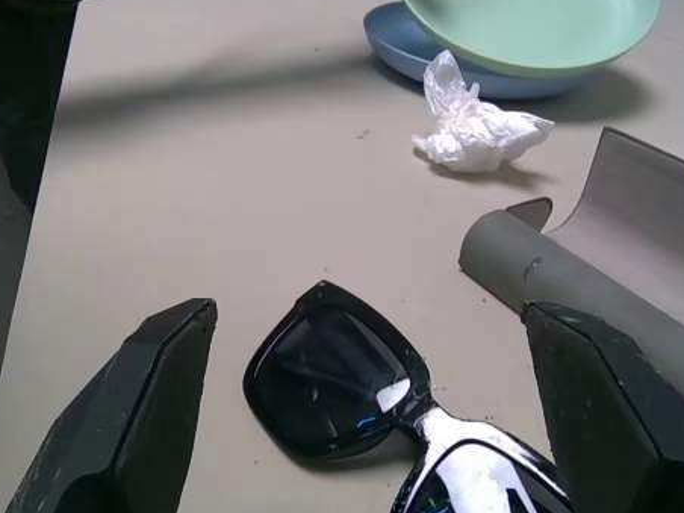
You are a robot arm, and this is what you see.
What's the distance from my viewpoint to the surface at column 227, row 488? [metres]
Around 0.167 m
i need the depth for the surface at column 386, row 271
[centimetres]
Around 25.9 cm
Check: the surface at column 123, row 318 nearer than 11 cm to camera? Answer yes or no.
No
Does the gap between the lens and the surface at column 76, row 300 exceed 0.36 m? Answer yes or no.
No
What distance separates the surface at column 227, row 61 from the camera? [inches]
Around 17.7 in
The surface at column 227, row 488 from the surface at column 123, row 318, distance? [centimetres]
Around 8.2 cm
